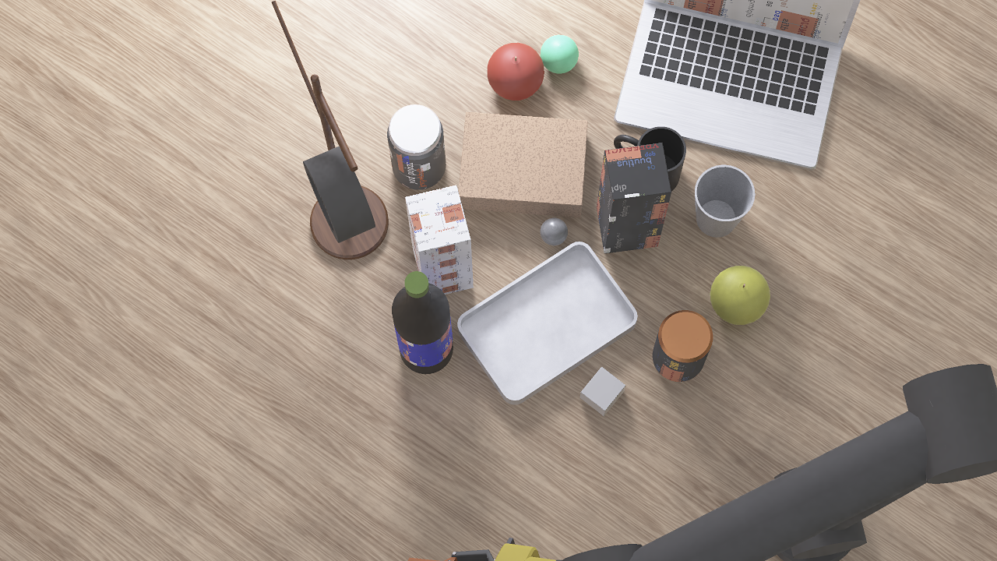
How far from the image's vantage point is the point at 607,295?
2551 mm

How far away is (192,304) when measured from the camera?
255.2cm

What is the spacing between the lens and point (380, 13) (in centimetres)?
269.2

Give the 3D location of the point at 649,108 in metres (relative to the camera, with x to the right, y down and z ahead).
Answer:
(0.221, -0.252, 2.630)

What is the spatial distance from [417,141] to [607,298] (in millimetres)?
353

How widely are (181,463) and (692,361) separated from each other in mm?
718

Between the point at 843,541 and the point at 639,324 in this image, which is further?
the point at 639,324

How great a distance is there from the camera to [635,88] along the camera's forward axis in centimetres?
264.0

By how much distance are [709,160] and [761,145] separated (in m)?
0.078

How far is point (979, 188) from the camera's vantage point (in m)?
2.602

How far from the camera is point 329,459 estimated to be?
8.142ft

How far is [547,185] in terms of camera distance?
8.373 ft

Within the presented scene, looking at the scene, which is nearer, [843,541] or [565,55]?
[843,541]

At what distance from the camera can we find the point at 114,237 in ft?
8.475

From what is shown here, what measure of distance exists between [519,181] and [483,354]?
253 millimetres

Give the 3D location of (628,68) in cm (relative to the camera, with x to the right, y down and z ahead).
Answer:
(19.2, -31.2, 265.0)
